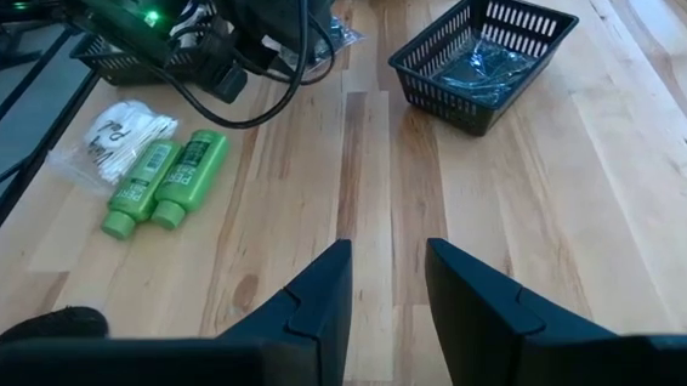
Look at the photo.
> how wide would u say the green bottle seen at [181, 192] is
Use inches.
Somewhere near 1.5 in.
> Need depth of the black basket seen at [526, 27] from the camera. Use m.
0.399 m.
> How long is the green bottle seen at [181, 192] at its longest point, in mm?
I'd guess 97 mm.
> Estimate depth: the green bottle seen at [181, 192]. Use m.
Maybe 0.330 m.
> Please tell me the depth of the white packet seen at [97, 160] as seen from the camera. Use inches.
14.7 in or so.
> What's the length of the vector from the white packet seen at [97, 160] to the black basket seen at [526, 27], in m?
Around 0.444 m, point to point.
